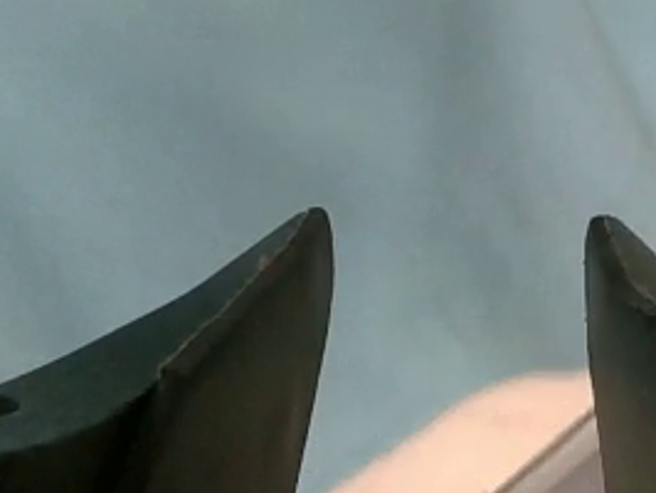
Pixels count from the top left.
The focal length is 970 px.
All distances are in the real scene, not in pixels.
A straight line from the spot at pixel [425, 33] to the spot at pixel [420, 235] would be 0.054 metres long.
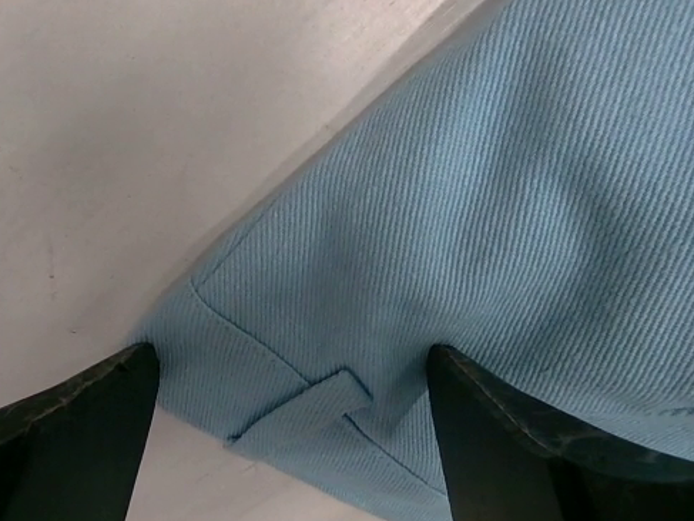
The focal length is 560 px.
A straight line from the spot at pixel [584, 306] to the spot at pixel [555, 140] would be 0.043 metres long.
